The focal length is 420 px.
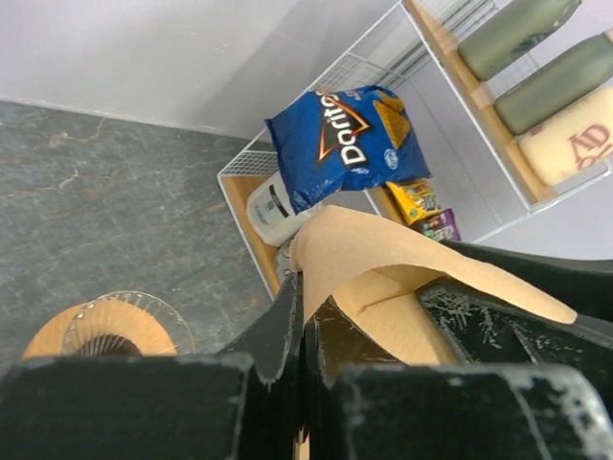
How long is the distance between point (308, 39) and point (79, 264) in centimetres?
48.4

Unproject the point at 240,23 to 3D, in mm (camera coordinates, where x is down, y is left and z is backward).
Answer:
(-296, 94, -590)

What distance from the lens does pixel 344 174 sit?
54.0 centimetres

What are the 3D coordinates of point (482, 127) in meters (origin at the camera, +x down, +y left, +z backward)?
(-0.115, -0.198, -0.464)

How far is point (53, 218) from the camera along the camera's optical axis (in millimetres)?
504

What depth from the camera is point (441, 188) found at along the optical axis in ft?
2.29

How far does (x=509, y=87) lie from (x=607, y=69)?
0.14m

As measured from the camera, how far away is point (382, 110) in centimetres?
59.8

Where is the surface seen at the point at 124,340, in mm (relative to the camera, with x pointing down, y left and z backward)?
(93, 153, -347)

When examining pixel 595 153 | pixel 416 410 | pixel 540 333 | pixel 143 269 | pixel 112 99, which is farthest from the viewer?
pixel 112 99

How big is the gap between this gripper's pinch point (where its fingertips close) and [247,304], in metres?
0.51

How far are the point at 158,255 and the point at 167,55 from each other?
284 mm

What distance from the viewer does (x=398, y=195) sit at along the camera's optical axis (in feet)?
1.84

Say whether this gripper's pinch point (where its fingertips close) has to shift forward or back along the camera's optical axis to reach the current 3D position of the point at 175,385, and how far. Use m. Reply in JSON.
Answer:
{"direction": "back", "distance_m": 0.117}

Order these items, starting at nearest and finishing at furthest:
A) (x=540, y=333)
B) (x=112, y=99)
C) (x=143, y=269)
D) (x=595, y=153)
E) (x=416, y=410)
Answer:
(x=416, y=410) → (x=540, y=333) → (x=595, y=153) → (x=143, y=269) → (x=112, y=99)

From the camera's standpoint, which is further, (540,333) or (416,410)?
(540,333)

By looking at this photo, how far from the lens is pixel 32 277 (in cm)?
45.7

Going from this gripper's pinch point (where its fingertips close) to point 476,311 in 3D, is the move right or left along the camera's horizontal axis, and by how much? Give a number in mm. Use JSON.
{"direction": "right", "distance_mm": 64}

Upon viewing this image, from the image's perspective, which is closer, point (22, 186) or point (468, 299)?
point (468, 299)

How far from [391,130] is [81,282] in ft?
1.49

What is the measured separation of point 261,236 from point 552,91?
1.538 ft

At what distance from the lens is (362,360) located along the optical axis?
7.5 cm

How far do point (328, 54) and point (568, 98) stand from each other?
395 millimetres

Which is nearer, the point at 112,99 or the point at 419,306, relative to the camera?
the point at 419,306

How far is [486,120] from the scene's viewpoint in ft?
1.52

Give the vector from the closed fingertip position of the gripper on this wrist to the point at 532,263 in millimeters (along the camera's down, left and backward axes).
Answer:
(-4, -104, -39)

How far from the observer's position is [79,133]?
58.9cm
